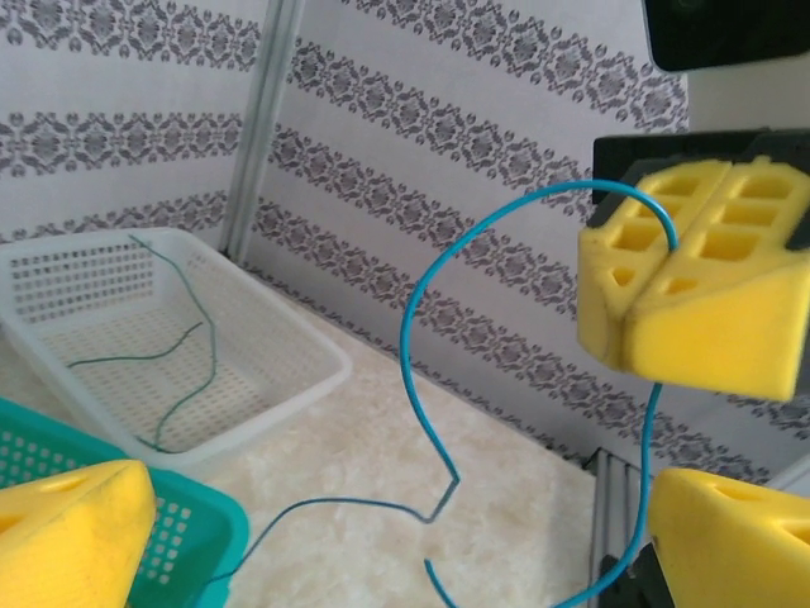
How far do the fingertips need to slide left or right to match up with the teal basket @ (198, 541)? Left by 15.3 centimetres.
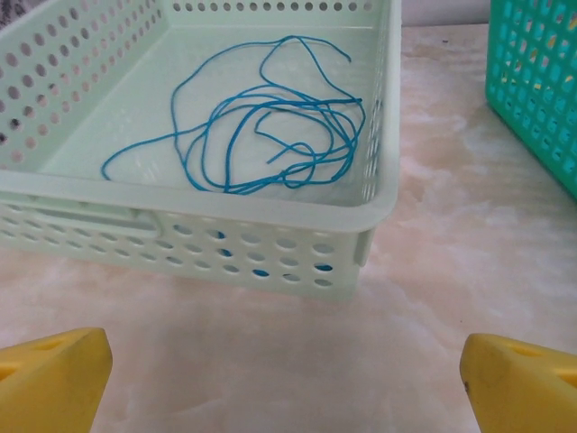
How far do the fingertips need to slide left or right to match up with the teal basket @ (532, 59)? Right by 14.3 centimetres.
